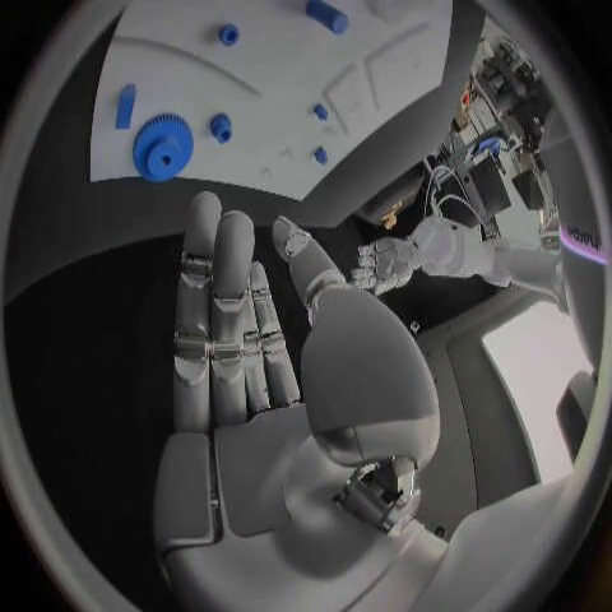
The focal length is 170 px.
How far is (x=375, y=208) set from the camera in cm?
135.6

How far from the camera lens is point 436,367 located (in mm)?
1815

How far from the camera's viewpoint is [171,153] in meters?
0.11

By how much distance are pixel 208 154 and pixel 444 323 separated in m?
3.10

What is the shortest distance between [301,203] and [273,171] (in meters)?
0.17

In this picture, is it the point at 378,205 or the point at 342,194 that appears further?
the point at 378,205

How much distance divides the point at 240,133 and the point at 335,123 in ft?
0.50

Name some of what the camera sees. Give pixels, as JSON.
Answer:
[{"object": "gear", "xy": [158, 143]}]

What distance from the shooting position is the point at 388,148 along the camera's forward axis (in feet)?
1.13

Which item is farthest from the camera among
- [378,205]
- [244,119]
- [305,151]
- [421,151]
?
[378,205]

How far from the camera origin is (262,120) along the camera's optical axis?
154 millimetres

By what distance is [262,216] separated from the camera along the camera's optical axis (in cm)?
36.4

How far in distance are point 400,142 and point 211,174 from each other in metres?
0.47

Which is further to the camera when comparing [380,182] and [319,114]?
[380,182]

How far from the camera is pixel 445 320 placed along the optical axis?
214.2cm

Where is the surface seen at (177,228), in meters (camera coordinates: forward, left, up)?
(0.228, 0.200, 0.101)

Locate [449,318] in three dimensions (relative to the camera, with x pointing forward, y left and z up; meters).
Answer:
(2.088, -2.291, -0.140)

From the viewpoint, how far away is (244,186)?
247mm
